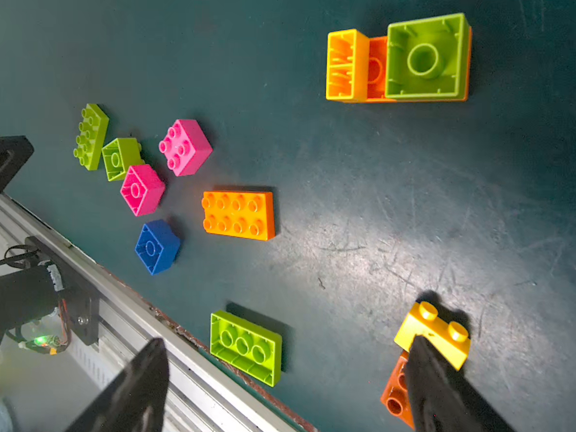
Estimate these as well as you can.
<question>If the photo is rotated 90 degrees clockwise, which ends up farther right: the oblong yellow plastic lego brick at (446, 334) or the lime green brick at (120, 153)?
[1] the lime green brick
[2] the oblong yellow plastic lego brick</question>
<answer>[1]</answer>
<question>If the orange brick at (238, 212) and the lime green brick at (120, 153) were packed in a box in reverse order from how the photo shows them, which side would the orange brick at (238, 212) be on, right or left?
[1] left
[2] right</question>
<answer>[1]</answer>
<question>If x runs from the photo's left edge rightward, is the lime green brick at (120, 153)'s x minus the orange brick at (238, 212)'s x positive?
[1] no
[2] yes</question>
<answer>[1]</answer>
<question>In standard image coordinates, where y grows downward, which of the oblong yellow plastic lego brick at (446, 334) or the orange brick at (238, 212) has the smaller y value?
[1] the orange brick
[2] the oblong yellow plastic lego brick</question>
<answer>[1]</answer>
